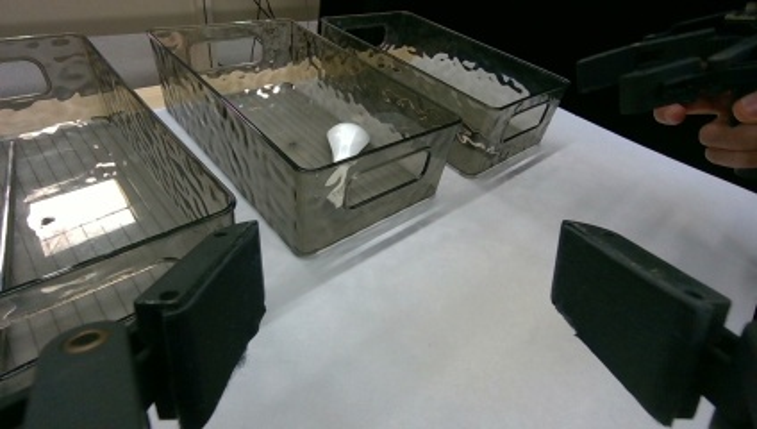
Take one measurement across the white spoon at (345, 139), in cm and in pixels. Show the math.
Real size ≈ 3.8 cm
Edges: (330, 145), (365, 132)
Size in the image = sqrt((365 - 330)^2 + (145 - 132)^2) = 37 px
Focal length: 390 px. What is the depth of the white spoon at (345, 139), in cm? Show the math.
Distance from the camera = focal length * real size / size in the image = 390 * 3.8 / 37 = 40.1 cm
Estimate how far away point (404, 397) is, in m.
0.214
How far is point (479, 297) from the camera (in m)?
0.275
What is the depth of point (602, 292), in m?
0.081
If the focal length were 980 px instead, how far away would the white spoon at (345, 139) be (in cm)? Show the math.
Distance from the camera = focal length * real size / size in the image = 980 * 3.8 / 37 = 100.6 cm
